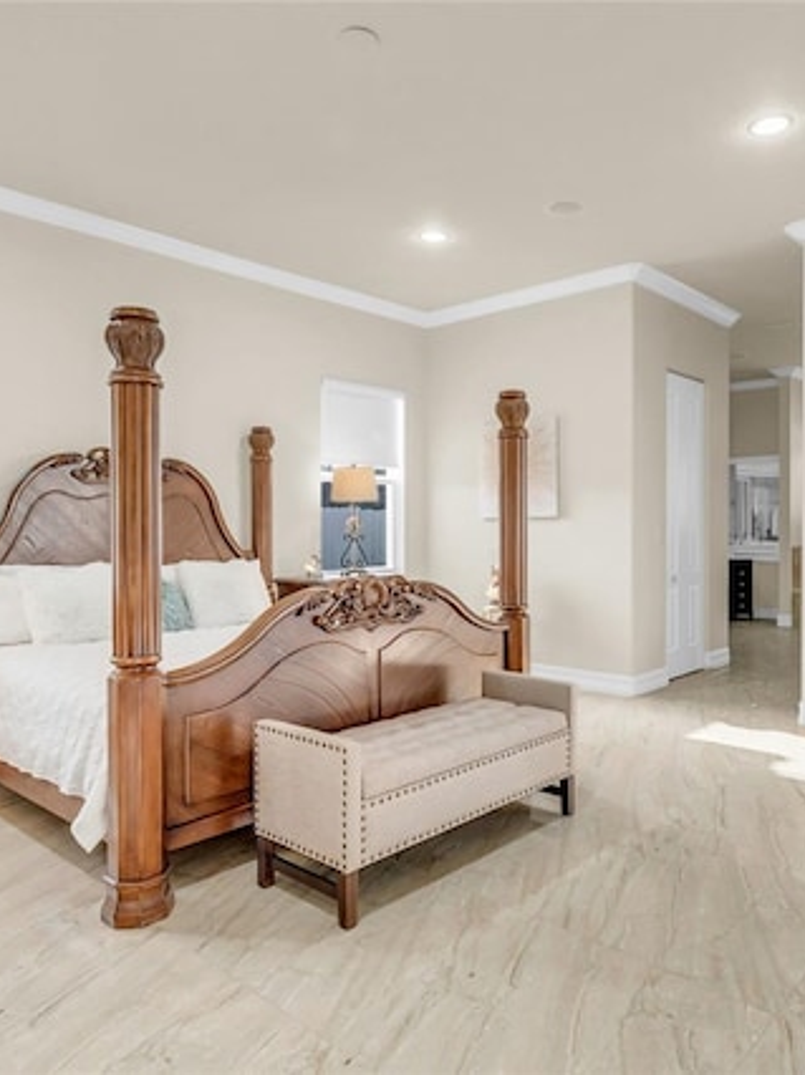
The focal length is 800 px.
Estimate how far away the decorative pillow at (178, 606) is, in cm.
441.8
